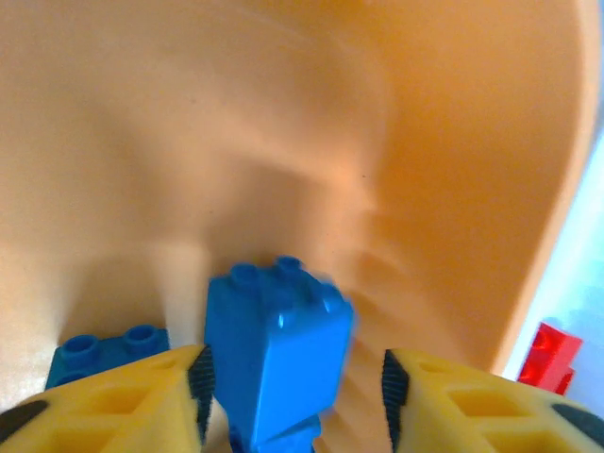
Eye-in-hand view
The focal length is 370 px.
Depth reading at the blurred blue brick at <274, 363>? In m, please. 0.097 meters or so.
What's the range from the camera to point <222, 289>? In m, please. 0.112 meters or so.
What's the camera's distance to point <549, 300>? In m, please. Around 0.211 meters.
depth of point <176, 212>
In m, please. Depth: 0.112 meters.
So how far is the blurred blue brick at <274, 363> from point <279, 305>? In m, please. I'd say 0.015 meters.
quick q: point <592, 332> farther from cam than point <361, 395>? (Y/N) Y
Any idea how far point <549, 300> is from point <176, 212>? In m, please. That's roughly 0.212 meters.
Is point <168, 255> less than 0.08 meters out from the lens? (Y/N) N
